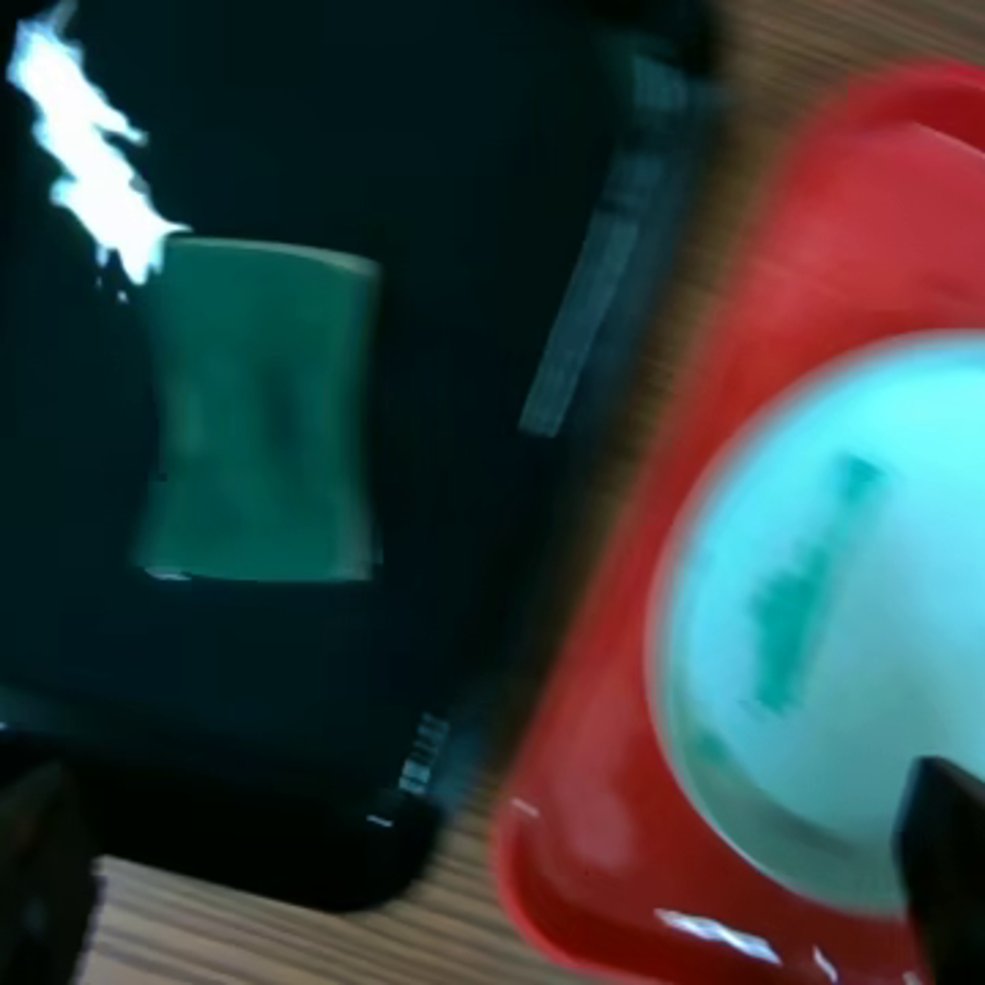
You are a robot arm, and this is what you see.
A grasp on the sponge requires a jaw opening of about 2.2 inches.
The real-world length of the sponge comes to approximately 3.9 inches.
From where the picture was taken, the sponge is about 10.1 inches away.
